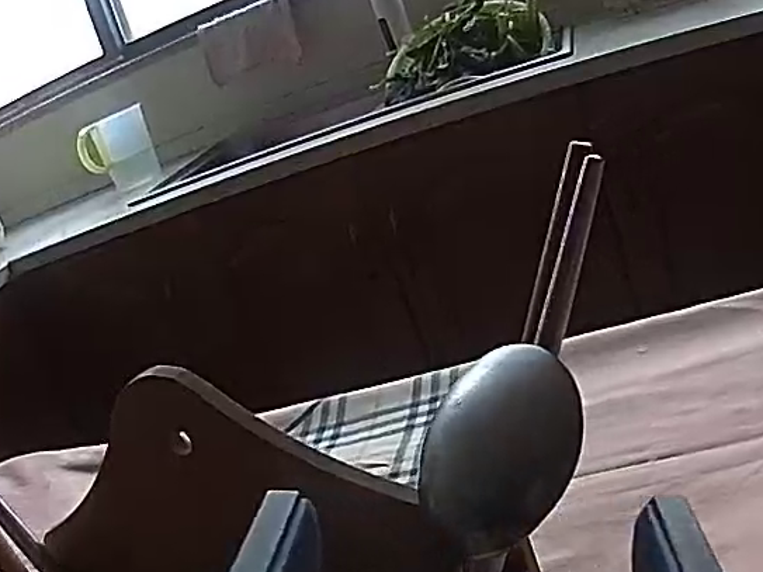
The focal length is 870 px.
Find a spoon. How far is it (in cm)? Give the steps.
Location: (502, 450)
Opposite edges: (449, 536), (557, 356)
Span in pixels = sqrt((557 - 449)**2 + (536 - 356)**2) = 210 px
Actual span ~ 3.5 cm
Distance from the camera = focal length * actual span / span in pixels = 870 * 3.5 / 210 = 14.5 cm
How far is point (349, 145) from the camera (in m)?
1.30
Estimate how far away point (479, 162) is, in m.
1.29
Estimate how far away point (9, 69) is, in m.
2.12
